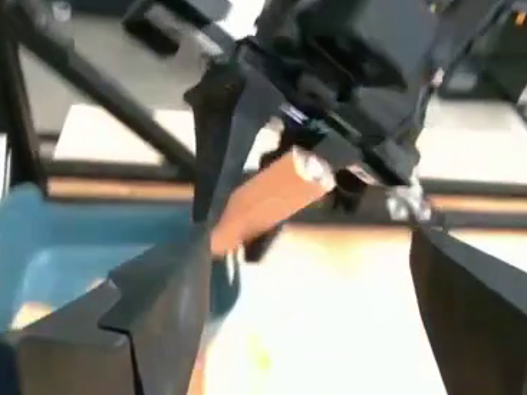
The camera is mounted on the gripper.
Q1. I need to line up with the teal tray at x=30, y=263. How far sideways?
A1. Roughly 22.3 centimeters to the left.

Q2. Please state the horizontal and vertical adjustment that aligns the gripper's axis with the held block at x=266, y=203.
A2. The in-plane displacement from the gripper axis to the held block at x=266, y=203 amounts to 0.8 centimeters to the left and 3.9 centimeters down.

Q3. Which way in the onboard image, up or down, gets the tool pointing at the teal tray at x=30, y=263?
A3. Head down to aim at the teal tray at x=30, y=263.

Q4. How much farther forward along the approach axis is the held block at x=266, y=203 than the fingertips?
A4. The held block at x=266, y=203 is 10.0 centimeters ahead.

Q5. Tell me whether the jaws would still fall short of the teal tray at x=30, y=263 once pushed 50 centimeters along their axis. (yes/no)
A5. No

